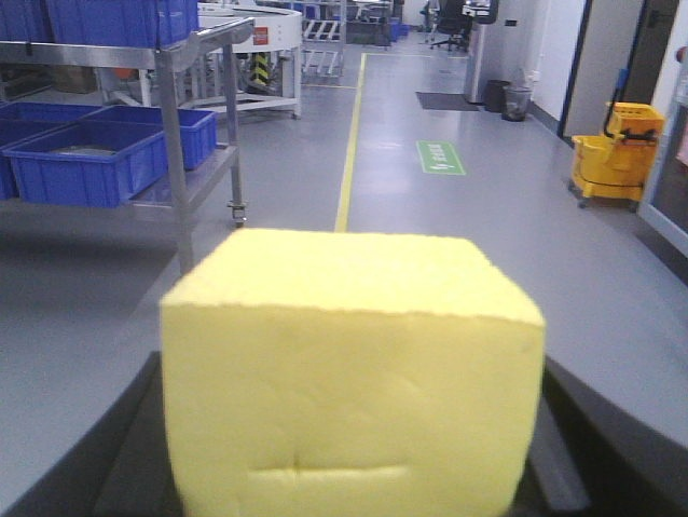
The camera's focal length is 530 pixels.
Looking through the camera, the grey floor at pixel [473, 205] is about 2.81 m away.
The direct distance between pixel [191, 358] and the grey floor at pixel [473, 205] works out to 2.84 m.
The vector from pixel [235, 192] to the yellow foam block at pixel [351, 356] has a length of 2.44 m.
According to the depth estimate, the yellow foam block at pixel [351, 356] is 0.07 m from the camera.
